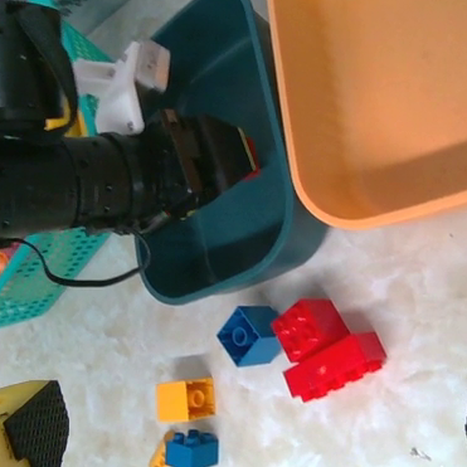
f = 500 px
What is the camera-frame offset (left/right, up/down, forward/back) of the yellow brick @ column 183, row 400 relative to the blue brick @ column 191, row 452?
Answer:
left by 0.3 in; up by 1.5 in; forward by 0.5 in
Is the yellow brick @ column 183, row 400 less wide than 2.4 in?
Answer:
yes
